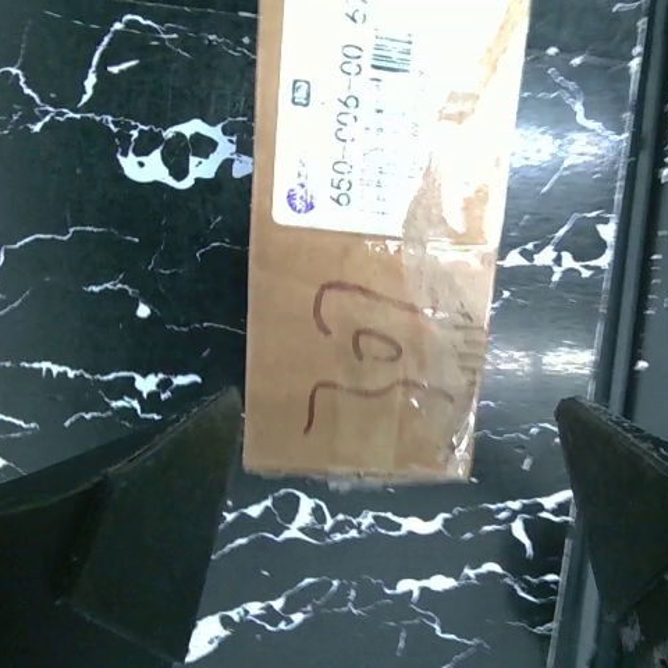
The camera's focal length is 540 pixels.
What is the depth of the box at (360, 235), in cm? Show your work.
True span ≈ 6.9 cm
Edges: (250, 231), (496, 242)
Apparent span = √((496 − 250)² + (242 − 231)²) = 246 px
Depth = focal length × true span / apparent span = 540 × 6.9 / 246 = 15.1 cm
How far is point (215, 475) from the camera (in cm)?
12.8
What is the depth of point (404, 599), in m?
0.265
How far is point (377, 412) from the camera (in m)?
0.164
